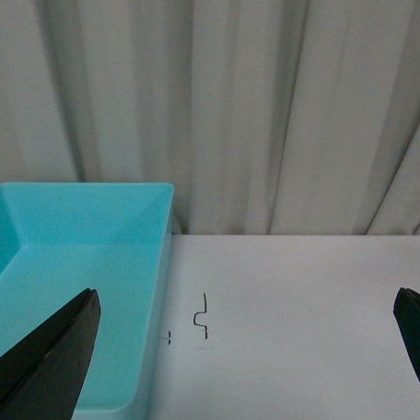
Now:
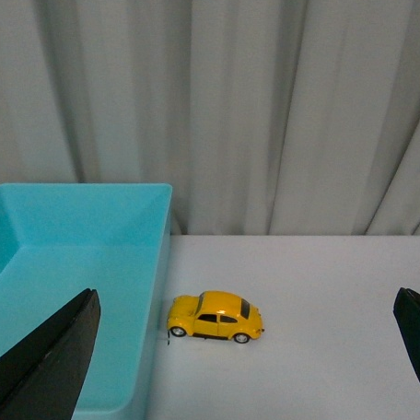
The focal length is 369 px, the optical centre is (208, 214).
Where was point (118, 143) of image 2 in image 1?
[119, 142]
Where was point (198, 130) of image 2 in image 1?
[199, 129]
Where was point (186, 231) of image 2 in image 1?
[187, 231]
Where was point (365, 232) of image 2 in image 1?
[366, 232]
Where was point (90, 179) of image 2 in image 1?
[91, 178]
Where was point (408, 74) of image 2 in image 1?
[409, 74]
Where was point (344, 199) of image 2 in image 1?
[344, 199]
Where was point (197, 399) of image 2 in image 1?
[198, 398]
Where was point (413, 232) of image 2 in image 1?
[413, 232]
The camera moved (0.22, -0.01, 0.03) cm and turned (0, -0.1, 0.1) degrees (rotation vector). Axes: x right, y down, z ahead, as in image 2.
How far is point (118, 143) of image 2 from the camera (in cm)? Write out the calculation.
In image 1: (119, 142)
Lens distortion: small
Corrected for the turn = (119, 142) rotated by (0, 0.1, -0.1) degrees = (120, 142)
Disparity in x = 120 - 118 = 2 px, too small to triangulate
Estimated depth ≈ 47.7 cm
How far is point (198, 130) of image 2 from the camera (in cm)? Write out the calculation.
In image 1: (199, 129)
Lens distortion: small
Corrected for the turn = (199, 129) rotated by (0, 0.1, -0.1) degrees = (199, 129)
Disparity in x = 199 - 198 = 1 px, too small to triangulate
Estimated depth ≈ 46.4 cm
